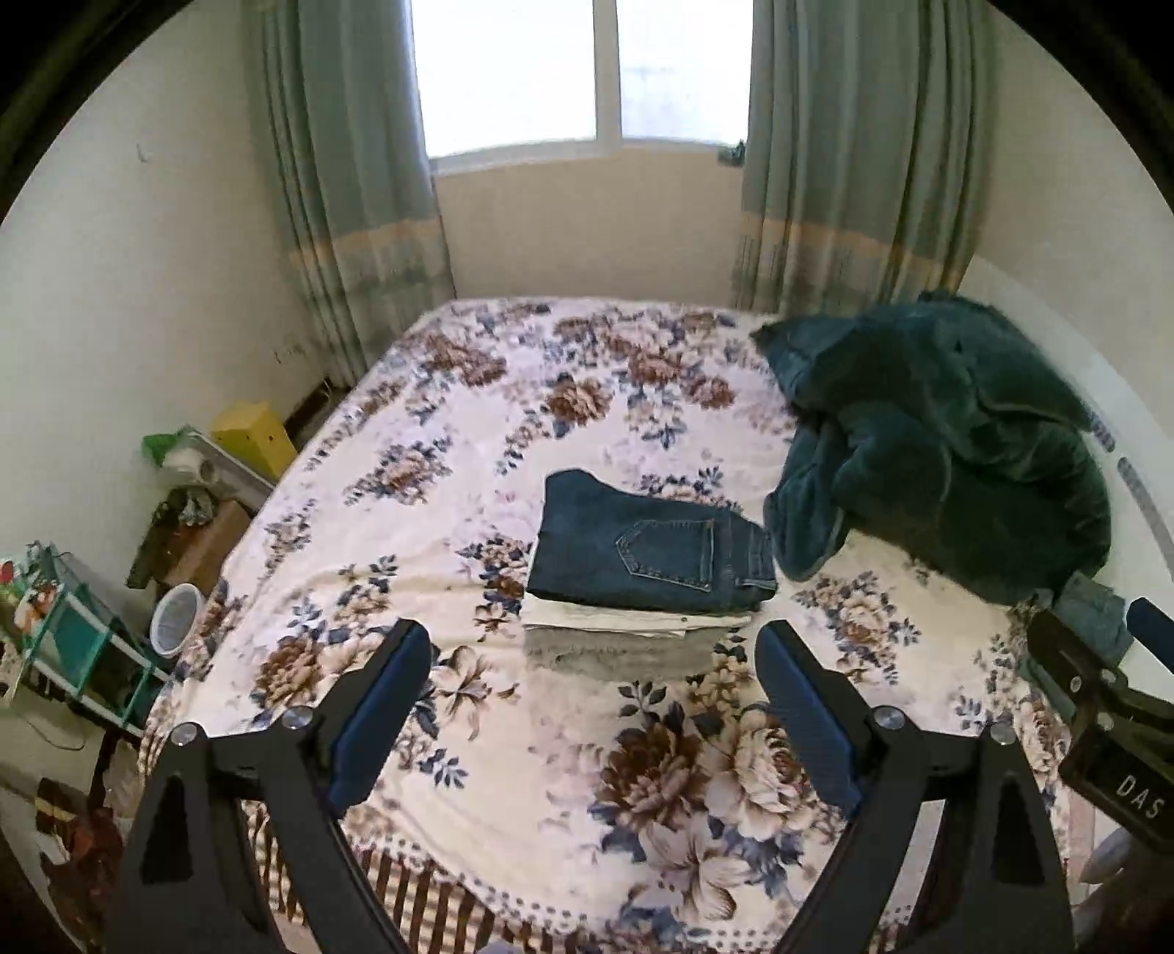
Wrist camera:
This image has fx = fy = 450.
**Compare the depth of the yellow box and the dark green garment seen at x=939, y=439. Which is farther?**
the yellow box

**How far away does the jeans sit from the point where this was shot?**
58.7 cm

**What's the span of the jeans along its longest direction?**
31.7 cm

